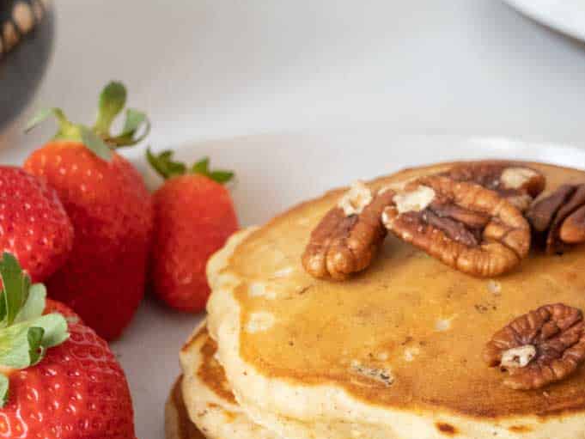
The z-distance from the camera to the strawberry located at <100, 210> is 51.6 centimeters.
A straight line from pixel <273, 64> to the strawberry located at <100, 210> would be 17.6 centimeters long.
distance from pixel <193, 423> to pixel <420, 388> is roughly 5.6 centimeters
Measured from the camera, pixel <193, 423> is 47.8 centimeters away.
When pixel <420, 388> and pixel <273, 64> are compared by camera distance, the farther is pixel <273, 64>.
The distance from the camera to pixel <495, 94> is 67.5 centimeters.
